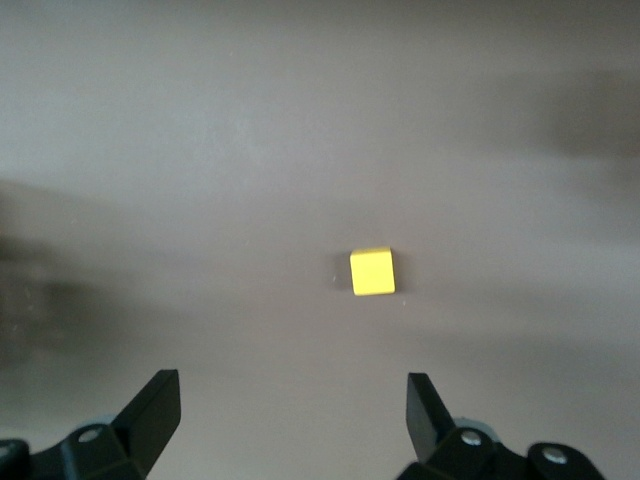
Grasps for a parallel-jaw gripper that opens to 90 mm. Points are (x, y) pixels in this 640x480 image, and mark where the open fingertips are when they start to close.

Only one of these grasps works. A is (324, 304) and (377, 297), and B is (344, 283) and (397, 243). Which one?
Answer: B

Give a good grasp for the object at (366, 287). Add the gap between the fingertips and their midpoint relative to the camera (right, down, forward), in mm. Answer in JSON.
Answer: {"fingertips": [[346, 271], [401, 266]], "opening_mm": 70, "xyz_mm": [65, 35, 498]}

